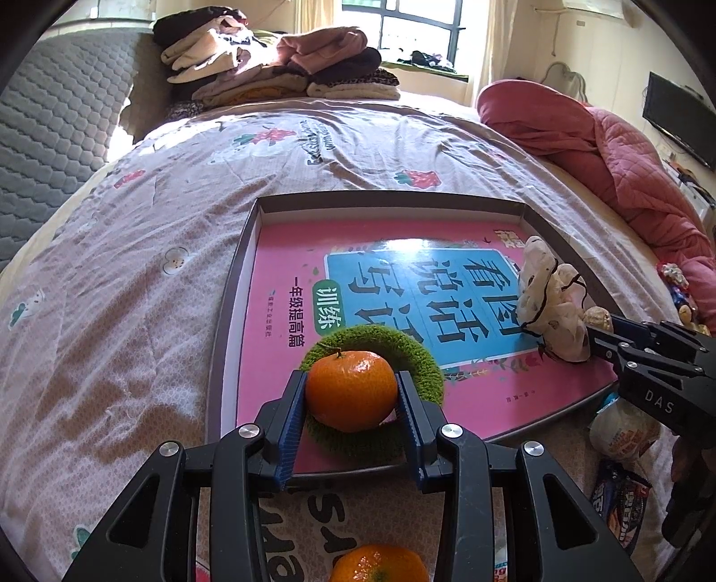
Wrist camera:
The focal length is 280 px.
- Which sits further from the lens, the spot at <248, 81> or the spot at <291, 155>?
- the spot at <248, 81>
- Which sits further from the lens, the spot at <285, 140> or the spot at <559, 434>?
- the spot at <285, 140>
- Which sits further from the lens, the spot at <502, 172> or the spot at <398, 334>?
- the spot at <502, 172>
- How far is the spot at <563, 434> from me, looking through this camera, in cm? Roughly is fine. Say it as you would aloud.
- twelve centimetres
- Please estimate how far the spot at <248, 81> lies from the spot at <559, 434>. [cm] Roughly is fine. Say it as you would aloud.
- one hundred thirty centimetres
